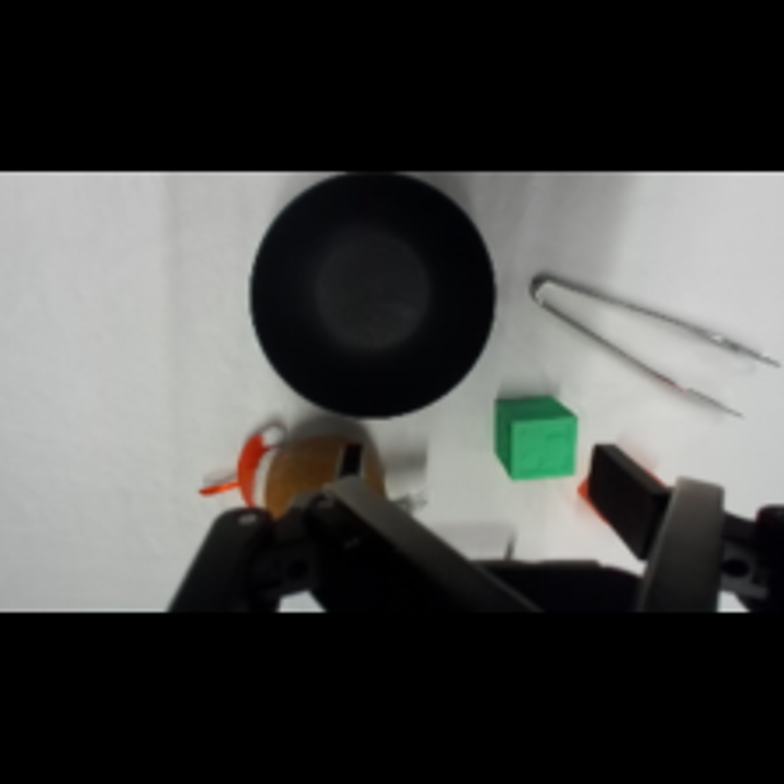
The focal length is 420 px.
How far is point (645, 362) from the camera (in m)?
0.40
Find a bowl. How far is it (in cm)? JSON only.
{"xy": [372, 295], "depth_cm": 35.6}
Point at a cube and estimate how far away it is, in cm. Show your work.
Position in the image: (533, 435)
Opposite edges: (535, 397), (535, 477)
Size in the image = 477 - 397 = 80 px
True size: about 7.3 cm
Depth = focal length * true size / size in the image = 420 * 7.3 / 80 = 38.3 cm
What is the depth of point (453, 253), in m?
0.33
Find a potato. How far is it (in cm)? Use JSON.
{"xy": [313, 467], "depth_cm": 32.9}
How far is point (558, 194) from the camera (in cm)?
34.5
